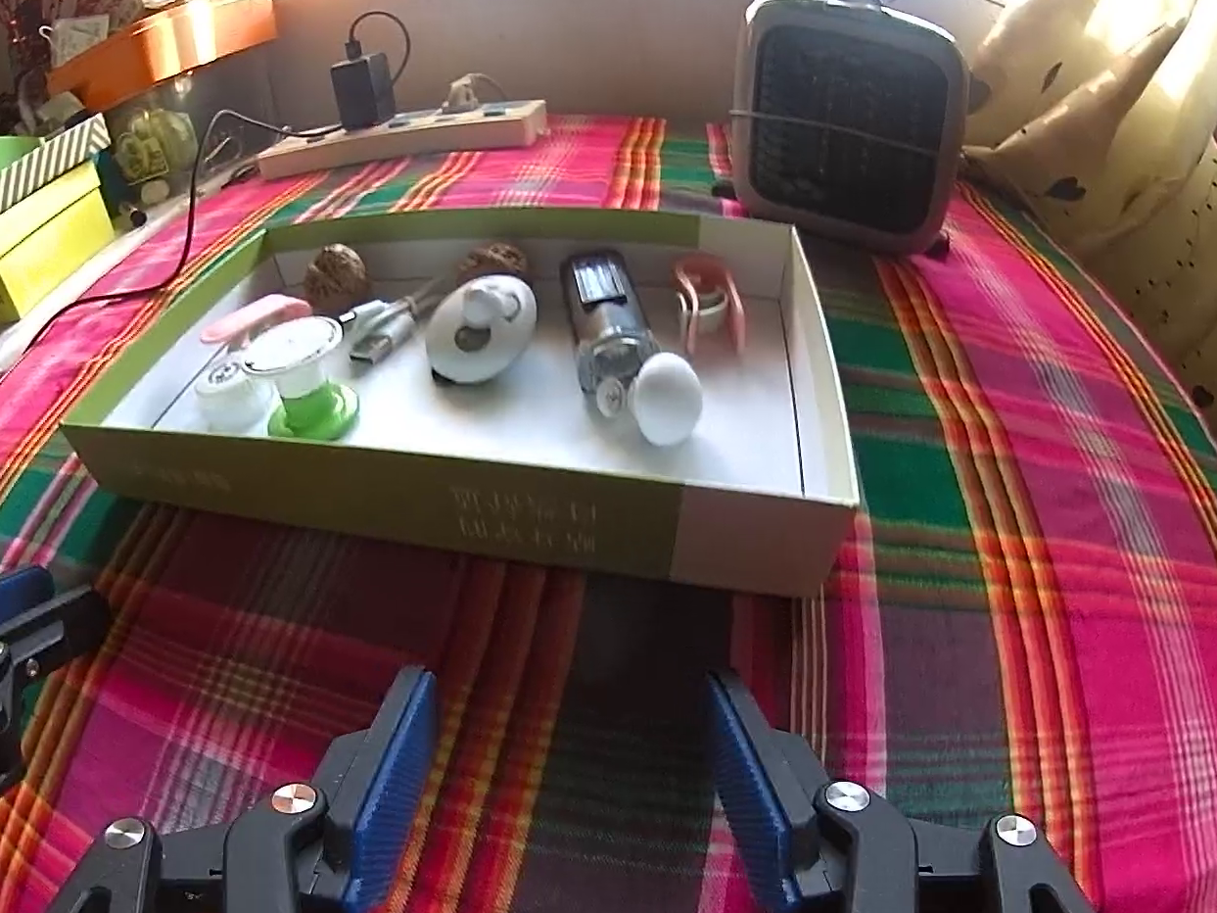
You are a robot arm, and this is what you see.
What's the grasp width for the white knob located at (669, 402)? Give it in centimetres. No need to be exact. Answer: Approximately 2 cm.
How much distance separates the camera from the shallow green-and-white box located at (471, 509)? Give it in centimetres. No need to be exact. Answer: Approximately 14 cm.
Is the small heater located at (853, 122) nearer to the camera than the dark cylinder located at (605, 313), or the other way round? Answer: The dark cylinder.
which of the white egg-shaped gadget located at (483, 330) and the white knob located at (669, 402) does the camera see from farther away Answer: The white egg-shaped gadget.
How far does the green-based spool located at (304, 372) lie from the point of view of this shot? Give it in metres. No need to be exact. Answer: Approximately 0.17 m.
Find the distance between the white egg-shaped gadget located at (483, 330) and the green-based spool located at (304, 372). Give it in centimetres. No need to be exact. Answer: Approximately 6 cm.
